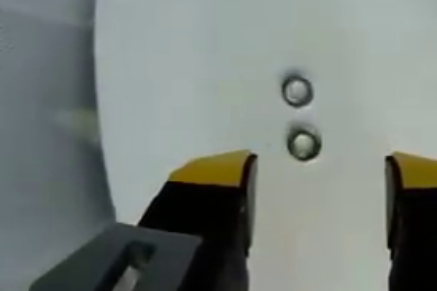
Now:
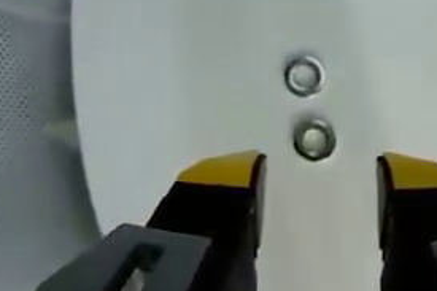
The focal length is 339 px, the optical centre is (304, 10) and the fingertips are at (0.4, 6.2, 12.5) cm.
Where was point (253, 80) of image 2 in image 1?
[252, 91]
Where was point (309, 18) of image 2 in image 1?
[304, 40]
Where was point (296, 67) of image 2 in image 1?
[291, 83]
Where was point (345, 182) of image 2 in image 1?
[332, 181]
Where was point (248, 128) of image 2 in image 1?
[246, 131]
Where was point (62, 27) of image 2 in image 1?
[85, 31]
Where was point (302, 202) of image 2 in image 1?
[293, 200]
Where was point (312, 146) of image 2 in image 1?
[301, 148]
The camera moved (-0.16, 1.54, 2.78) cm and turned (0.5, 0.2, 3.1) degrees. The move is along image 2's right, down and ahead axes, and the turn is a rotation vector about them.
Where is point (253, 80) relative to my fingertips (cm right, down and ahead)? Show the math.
Match in image 1: (252, 91)
Lens distortion: small
Without the rotation = (252, 91) rotated by (-0.5, -0.2, -3.1) degrees = (255, 97)
Parallax in y = 97 - 80 = 17 px
Pixels from centre = 97 - 10 = 87 px
Depth = (focal length * move down - pixels from centre * move ahead) / parallax = (339 * 1.54 - 87 * 2.78) / 17 = (522.06 - 241.86) / 17 = 280.2 / 17 = 16.5 cm
Right of the camera = (x - centre x) * depth / focal length = (253 - 304) * 16.5 / 339 = -2.5 cm
Down from the camera = (y - centre y) * depth / focal length = (80 - 10) * 16.5 / 339 = 3.4 cm
From the fingertips = (right, down, depth) - fingertips = (-2.5, 3.4, 16.5) - (0.4, 6.2, 12.5) = (-2.9, -2.8, 4.0) cm
Between the fingers? no
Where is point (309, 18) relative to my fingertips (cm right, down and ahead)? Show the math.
Match in image 1: (304, 40)
Lens distortion: small
Without the rotation = (304, 40) rotated by (-0.5, -0.2, -3.1) degrees = (305, 43)
Parallax in y = 43 - 18 = 25 px
Pixels from centre = 43 - 10 = 33 px
Depth = (focal length * move down - pixels from centre * move ahead) / parallax = (339 * 1.54 - 33 * 2.78) / 25 = (522.06 - 91.74) / 25 = 430.32 / 25 = 17.2 cm
Right of the camera = (x - centre x) * depth / focal length = (309 - 304) * 17.2 / 339 = 0.3 cm
Down from the camera = (y - centre y) * depth / focal length = (18 - 10) * 17.2 / 339 = 0.4 cm
From the fingertips = (right, down, depth) - fingertips = (0.3, 0.4, 17.2) - (0.4, 6.2, 12.5) = (-0.1, -5.8, 4.7) cm
Between the fingers? no
